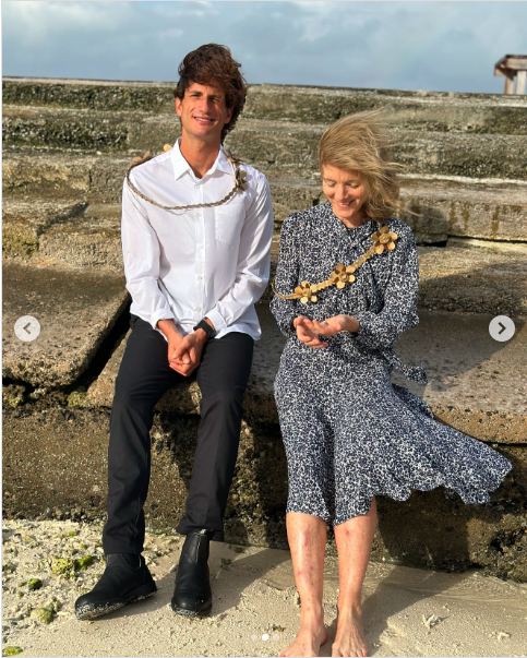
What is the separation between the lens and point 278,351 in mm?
2936

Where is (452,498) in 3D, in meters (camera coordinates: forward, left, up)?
(2.44, -0.62, -0.56)

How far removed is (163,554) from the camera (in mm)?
2650

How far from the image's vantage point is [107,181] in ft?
14.1

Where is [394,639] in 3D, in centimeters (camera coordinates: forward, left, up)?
(223, -39, -93)

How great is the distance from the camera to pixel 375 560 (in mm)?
2680

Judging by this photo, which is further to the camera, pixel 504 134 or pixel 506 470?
pixel 504 134

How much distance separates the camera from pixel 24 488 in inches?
113

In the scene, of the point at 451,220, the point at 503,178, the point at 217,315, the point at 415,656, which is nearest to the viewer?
the point at 415,656

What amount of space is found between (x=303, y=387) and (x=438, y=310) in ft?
3.70

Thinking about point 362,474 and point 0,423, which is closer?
point 362,474

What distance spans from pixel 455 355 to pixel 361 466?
2.96 ft

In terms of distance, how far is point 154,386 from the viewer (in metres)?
2.52

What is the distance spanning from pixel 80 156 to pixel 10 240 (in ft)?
4.09

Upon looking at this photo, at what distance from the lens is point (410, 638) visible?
224cm

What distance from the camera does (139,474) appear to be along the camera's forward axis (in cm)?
241

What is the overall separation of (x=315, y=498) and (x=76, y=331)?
4.18ft

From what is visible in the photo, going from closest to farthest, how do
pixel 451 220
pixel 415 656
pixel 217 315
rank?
1. pixel 415 656
2. pixel 217 315
3. pixel 451 220

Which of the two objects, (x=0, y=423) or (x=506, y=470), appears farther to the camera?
(x=0, y=423)

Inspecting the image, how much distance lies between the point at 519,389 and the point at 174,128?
294cm

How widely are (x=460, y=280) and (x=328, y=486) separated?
4.63 ft

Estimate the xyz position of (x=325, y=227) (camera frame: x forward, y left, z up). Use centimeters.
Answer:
(256, -21, 35)

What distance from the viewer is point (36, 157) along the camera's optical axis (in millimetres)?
4641
